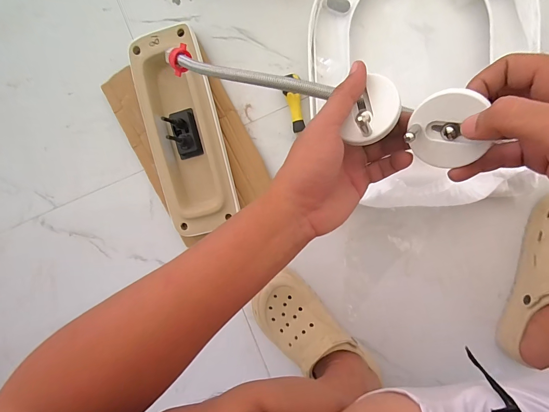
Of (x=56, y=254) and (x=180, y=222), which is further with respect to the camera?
(x=56, y=254)

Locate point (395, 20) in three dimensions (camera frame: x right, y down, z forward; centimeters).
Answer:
(18.5, -28.3, 47.7)

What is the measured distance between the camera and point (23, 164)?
1.882ft

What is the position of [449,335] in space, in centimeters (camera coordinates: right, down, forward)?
(29.8, 22.1, 53.4)

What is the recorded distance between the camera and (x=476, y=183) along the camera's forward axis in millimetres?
462

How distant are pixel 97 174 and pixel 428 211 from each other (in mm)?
602

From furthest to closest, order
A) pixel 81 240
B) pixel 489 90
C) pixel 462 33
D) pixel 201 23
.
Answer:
pixel 81 240, pixel 201 23, pixel 462 33, pixel 489 90

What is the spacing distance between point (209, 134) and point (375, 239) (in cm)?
33.2

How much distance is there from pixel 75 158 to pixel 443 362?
756mm

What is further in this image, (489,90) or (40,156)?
(40,156)

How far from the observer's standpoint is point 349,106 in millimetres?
241

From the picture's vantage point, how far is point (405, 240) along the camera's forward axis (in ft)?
1.771

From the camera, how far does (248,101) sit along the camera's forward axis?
0.537m

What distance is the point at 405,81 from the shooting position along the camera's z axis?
0.484 metres

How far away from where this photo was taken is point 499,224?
1.689ft

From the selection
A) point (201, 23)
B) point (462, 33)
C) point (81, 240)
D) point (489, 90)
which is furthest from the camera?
point (81, 240)

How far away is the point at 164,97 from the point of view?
0.517 metres

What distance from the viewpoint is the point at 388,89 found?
24.6 centimetres

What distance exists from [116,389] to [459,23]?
60.5 cm

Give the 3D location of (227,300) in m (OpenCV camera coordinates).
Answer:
(-0.036, 0.074, 0.246)

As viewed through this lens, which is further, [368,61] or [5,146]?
[5,146]

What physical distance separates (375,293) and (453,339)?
0.147 metres

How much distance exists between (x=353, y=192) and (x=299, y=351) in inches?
13.22
